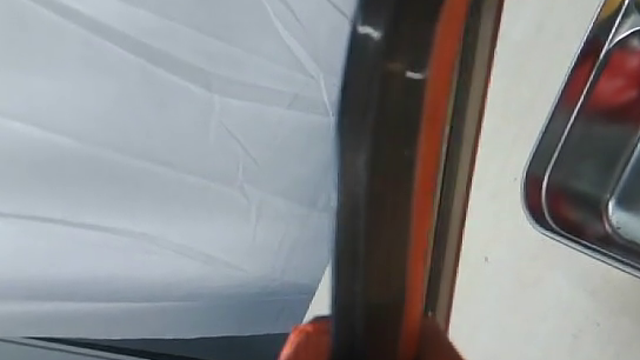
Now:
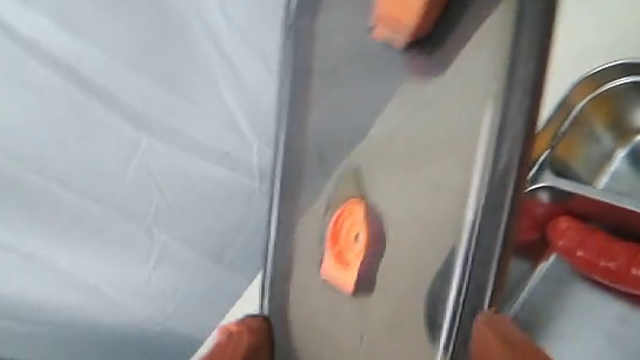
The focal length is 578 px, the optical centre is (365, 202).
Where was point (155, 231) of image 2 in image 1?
[249, 188]
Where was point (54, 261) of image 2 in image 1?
[167, 235]
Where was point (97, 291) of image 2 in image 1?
[211, 255]
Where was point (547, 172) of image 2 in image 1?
[635, 15]
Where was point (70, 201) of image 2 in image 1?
[165, 176]
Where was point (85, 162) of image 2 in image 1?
[169, 137]
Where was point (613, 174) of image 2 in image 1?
out of view
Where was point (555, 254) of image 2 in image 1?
out of view
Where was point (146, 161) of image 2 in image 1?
[223, 123]
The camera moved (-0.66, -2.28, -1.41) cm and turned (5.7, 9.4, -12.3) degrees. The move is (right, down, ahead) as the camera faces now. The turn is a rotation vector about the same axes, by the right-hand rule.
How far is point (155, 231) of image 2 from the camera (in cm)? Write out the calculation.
Match in image 1: (249, 188)
Lens distortion: small
Without the rotation = (249, 188) rotated by (-5.7, -9.4, 12.3) degrees = (146, 210)
Disparity in y = 210 - 231 = -21 px
Pixels from centre = 210 - 202 = 8 px
Depth = (focal length * move down - pixels from centre * move ahead) / disparity = (578 * (-2.28) - 8 * (-1.41)) / (-21) = (-1317.84 - (-11.28)) / (-21) = -1306.56 / (-21) = 62.2 cm
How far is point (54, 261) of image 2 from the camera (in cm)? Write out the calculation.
Match in image 1: (167, 235)
Lens distortion: small
Without the rotation = (167, 235) rotated by (-5.7, -9.4, 12.3) degrees = (43, 240)
Disparity in y = 240 - 261 = -21 px
Pixels from centre = 240 - 202 = 38 px
Depth = (focal length * move down - pixels from centre * move ahead) / disparity = (578 * (-2.28) - 38 * (-1.41)) / (-21) = (-1317.84 - (-53.58)) / (-21) = -1264.26 / (-21) = 60.2 cm
